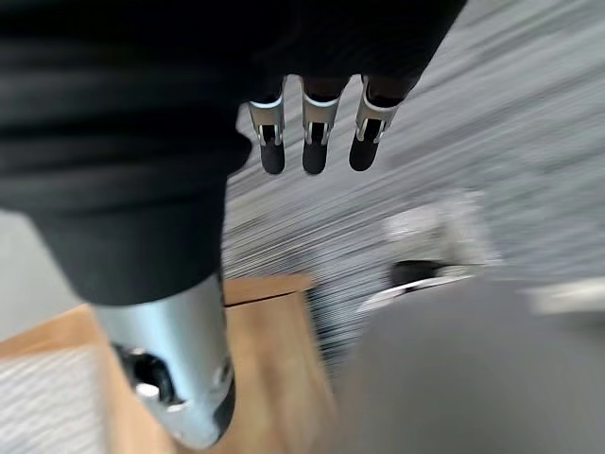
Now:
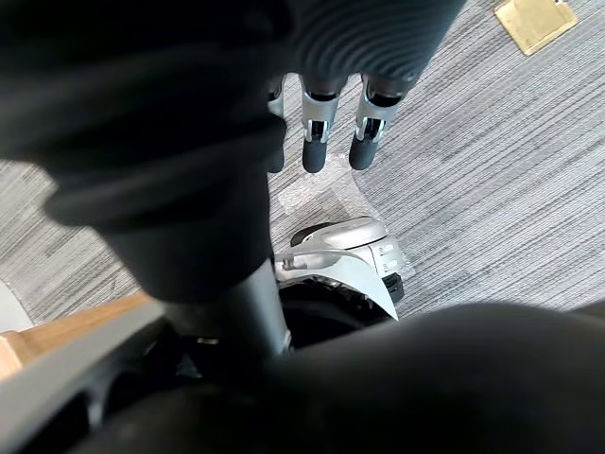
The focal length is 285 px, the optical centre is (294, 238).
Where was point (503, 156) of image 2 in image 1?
out of view
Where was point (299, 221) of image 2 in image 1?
[441, 250]
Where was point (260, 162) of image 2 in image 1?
on the gripper
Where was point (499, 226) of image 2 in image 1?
out of view
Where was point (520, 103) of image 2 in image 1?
out of view
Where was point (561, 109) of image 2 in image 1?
out of view
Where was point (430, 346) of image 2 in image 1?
on the gripper
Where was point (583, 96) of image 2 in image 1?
out of view
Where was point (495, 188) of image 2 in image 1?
out of view
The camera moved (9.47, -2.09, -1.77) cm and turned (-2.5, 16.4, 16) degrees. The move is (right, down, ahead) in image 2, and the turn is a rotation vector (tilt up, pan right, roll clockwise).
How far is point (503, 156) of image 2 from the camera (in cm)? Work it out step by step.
Same point in image 1: out of view, so can't triangulate
Estimated depth ≈ 53.4 cm
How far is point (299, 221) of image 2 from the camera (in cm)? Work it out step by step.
Same point in image 1: (441, 250)
Lens distortion: small
Without the rotation = (441, 250) rotated by (2.5, -16.4, -16) degrees = (346, 211)
Parallax in x = 346 − 299 = 47 px
Pixels from centre = 346 − 294 = 52 px
Depth = (focal length × move right − pixels from centre × move ahead) / parallax = (285 × 9.47 − 52 × (-1.77)) / 47 = (2698.95 − (-92.04)) / 47 = 2790.99 / 47 = 59.4 cm
